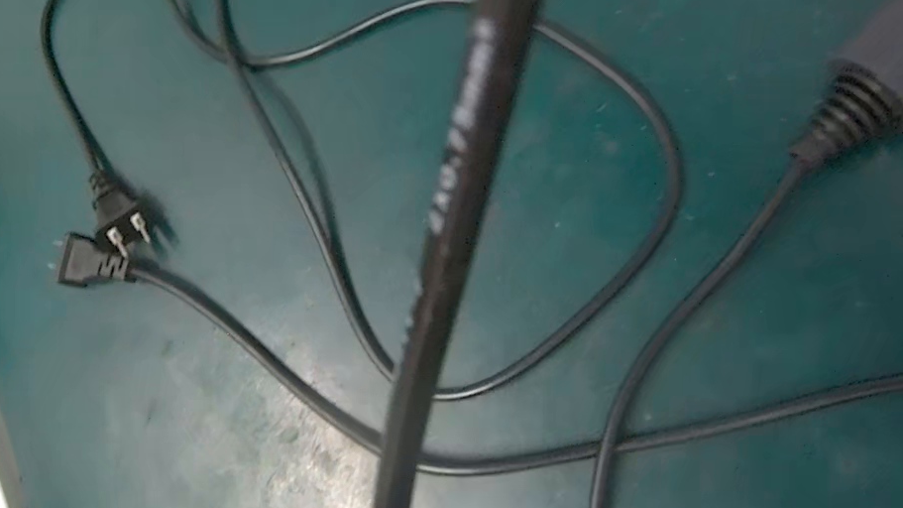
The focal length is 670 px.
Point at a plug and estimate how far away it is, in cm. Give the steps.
Pixel: (124, 231)
Opposite edges: (102, 171), (129, 254)
Span in pixels = sqrt((129 - 102)**2 + (254 - 171)**2) = 87 px
True span ~ 4.8 cm
Distance = focal length * true span / span in pixels = 670 * 4.8 / 87 = 37.0 cm
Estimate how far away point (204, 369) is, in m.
0.319
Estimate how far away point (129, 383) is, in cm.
33.5
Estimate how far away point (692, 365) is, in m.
0.240
